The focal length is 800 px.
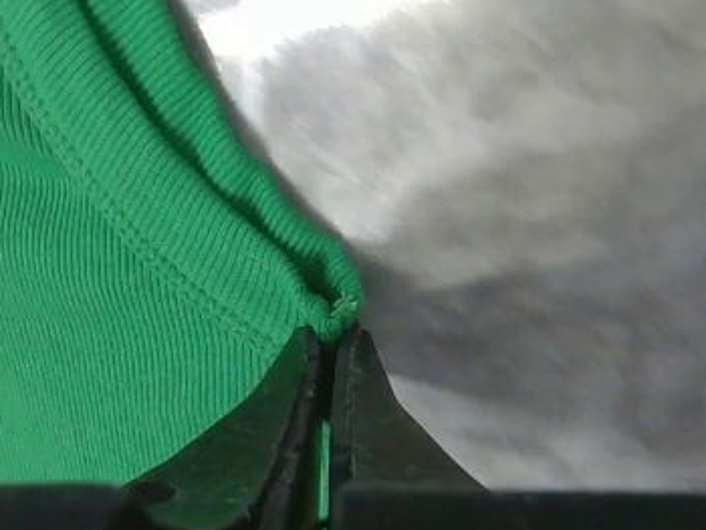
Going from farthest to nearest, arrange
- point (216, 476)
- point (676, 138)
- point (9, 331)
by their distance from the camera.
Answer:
point (9, 331) → point (676, 138) → point (216, 476)

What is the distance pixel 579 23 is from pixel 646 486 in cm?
8.2

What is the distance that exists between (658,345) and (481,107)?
4.9 cm

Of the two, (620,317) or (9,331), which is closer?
(620,317)

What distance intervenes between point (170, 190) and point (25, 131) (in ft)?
0.120

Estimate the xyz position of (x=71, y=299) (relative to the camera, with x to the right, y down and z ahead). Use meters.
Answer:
(-0.062, 0.007, 0.175)

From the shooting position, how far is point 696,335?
0.128 metres

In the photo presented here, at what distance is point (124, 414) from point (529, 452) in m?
0.091

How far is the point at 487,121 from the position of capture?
129mm

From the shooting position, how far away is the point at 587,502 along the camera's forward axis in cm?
3.3

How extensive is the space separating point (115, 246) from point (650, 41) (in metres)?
0.109

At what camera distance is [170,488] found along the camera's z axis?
0.076 m

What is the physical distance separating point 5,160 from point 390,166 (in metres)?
0.087

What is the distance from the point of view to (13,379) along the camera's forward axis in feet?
0.634

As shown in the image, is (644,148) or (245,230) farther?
(245,230)

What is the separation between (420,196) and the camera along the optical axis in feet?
0.453

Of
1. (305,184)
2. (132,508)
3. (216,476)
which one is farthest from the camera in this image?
(305,184)

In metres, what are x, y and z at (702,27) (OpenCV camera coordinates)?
(0.051, -0.034, 0.113)

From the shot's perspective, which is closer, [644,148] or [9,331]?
[644,148]

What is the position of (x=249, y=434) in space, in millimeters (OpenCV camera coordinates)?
(-12, 20, 94)

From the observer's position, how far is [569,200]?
5.06 inches

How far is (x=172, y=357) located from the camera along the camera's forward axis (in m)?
0.170

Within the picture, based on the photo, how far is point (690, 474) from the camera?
0.450ft
